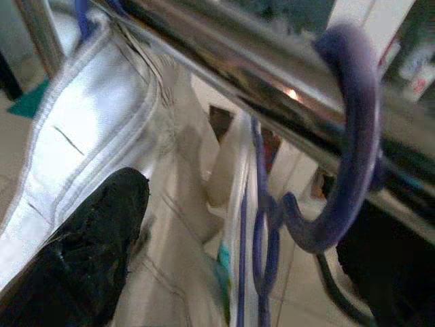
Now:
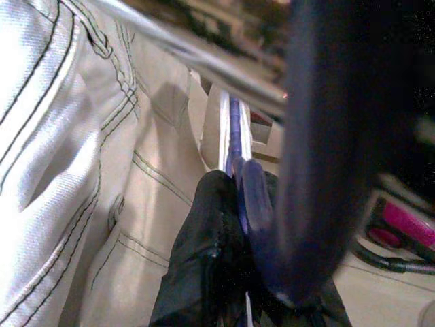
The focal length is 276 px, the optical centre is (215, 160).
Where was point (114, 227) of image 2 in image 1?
[148, 242]
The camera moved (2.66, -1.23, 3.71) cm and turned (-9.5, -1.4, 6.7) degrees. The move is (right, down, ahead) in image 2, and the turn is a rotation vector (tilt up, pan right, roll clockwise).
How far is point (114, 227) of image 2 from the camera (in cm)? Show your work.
Match in image 1: (148, 242)
Lens distortion: small
Corrected for the turn = (148, 242) rotated by (9.5, 1.4, -6.7) degrees = (164, 200)
Parallax in x = 164 - 114 = 50 px
Pixels from centre = 164 - 215 = -51 px
Depth = (focal length · move right - pixels from centre · move ahead) / parallax = (276 · 2.66 - (-51) · 3.71) / 50 = (734.16 - (-189.21)) / 50 = 923.37 / 50 = 18.5 cm
